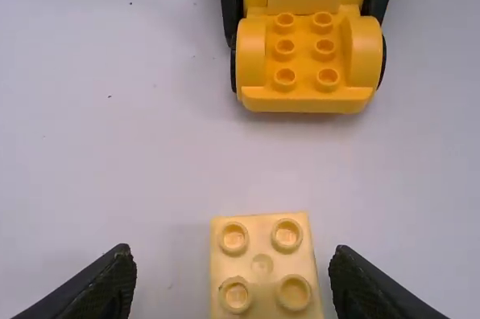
Question: A laser rangefinder at the camera fires one pulse that strikes both the car and the block at (264, 315). Does the reflection off the car come back earlier?
Answer: no

Question: If you ran a tape measure from the lens to each object, which of the car or the block at (264, 315) would give the larger reading?
Answer: the car

